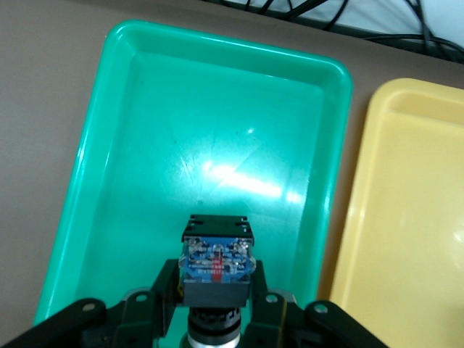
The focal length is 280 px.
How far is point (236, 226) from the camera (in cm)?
16.4
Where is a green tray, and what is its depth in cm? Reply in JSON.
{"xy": [206, 123], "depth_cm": 29.6}
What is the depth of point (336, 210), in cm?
28.8
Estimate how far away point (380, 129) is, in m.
0.272
